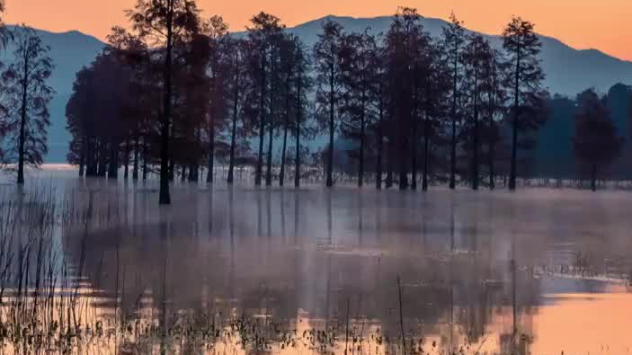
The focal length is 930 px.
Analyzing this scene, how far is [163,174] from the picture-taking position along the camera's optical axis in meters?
53.5

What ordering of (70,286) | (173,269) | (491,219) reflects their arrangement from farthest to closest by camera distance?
1. (491,219)
2. (173,269)
3. (70,286)

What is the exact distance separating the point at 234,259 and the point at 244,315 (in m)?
9.62

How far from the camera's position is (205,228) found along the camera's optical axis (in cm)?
3576

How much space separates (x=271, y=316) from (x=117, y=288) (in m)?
3.97

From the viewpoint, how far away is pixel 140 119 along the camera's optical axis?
189 ft

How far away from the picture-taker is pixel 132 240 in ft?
96.5

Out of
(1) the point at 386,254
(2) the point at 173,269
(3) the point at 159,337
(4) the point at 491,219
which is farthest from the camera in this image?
(4) the point at 491,219

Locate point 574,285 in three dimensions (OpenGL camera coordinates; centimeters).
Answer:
(576, -241, -2078)

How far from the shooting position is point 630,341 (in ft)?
46.6

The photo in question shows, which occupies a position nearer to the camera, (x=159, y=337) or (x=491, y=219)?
(x=159, y=337)

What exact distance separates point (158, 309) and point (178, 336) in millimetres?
2657

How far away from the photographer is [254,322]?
15.0 meters

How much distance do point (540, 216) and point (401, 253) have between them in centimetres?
2231

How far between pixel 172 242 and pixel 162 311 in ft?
45.0

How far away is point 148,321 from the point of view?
48.4 feet

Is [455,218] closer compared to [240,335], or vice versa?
[240,335]

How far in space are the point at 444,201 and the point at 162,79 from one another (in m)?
20.7

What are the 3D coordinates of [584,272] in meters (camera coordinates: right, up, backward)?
(6.68, -2.37, -23.14)

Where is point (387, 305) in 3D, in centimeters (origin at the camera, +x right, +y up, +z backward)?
(131, -235, -1710)

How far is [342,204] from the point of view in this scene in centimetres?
5781

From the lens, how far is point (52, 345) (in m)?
12.6

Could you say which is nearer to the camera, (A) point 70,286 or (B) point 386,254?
(A) point 70,286
